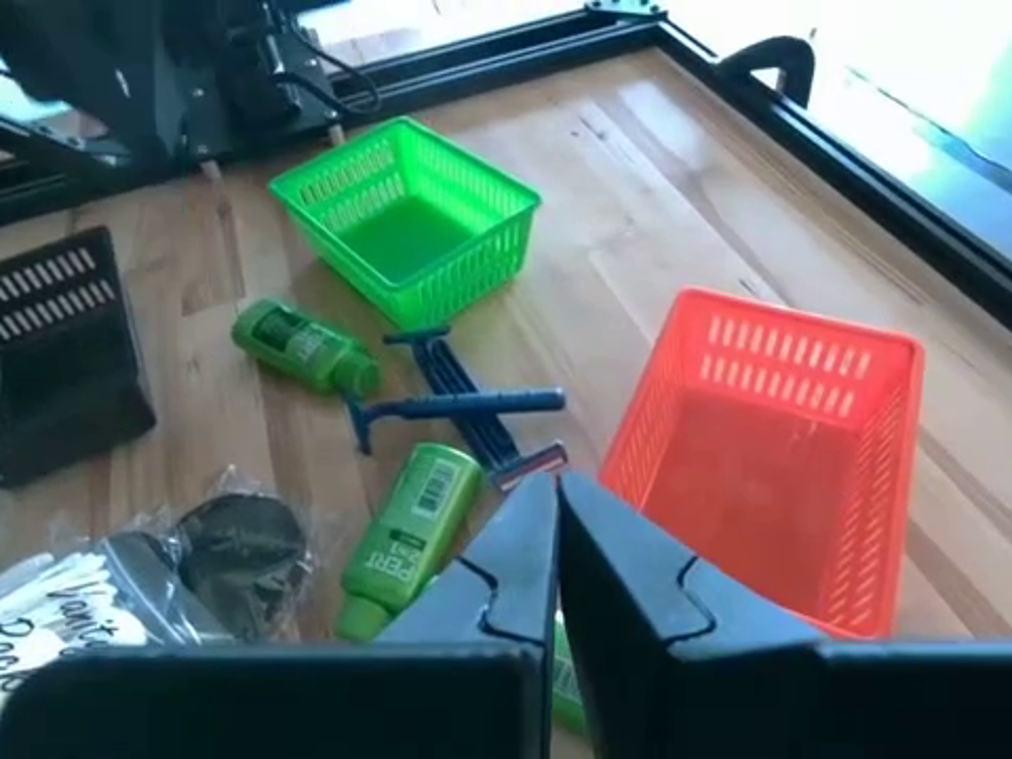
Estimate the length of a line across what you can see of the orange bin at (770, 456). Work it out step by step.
Actual span ≈ 11.1 cm
Edge pixels: (621, 427), (909, 491)
Apparent span = √((909 − 621)² + (491 − 427)²) = 295 px
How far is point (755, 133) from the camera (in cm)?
52.3
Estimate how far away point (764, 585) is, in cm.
29.7
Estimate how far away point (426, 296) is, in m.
0.388
